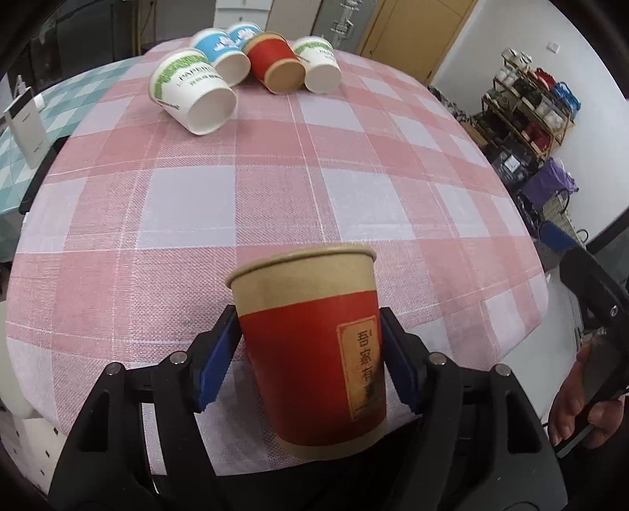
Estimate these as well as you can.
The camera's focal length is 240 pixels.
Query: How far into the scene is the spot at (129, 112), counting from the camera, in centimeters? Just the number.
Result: 19.3
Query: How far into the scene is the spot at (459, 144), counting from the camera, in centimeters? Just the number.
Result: 36.0
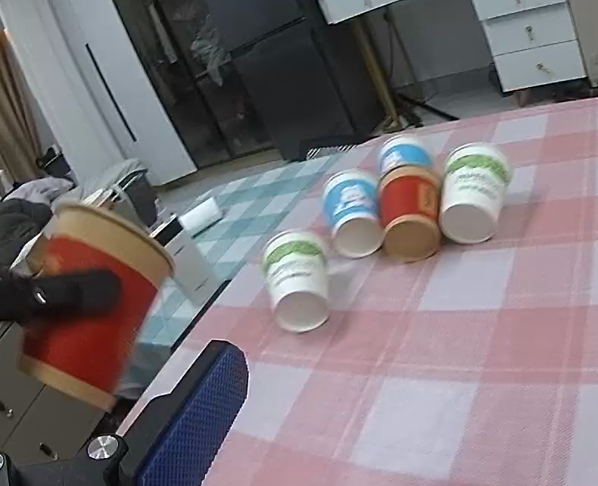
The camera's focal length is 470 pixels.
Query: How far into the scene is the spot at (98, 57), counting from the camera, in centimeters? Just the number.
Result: 288.3
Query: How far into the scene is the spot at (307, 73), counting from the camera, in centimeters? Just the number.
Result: 206.5
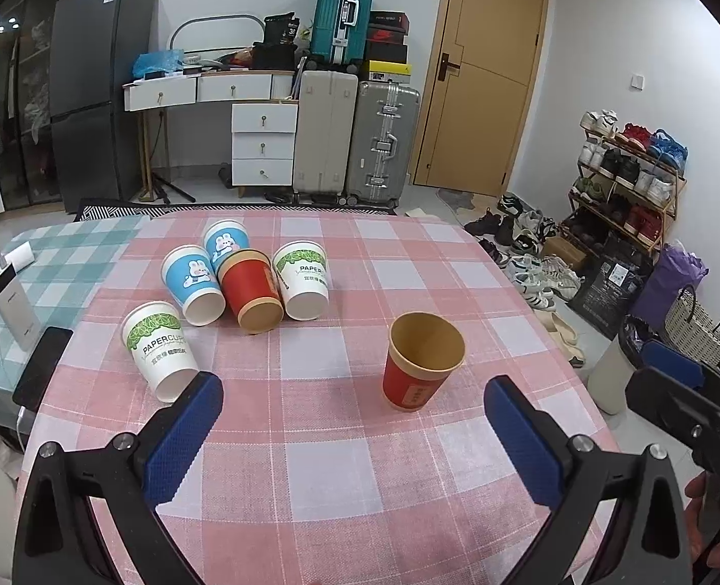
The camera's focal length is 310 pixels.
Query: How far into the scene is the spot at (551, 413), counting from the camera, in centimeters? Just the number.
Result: 31.7
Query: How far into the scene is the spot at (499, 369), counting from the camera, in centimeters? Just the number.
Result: 36.8
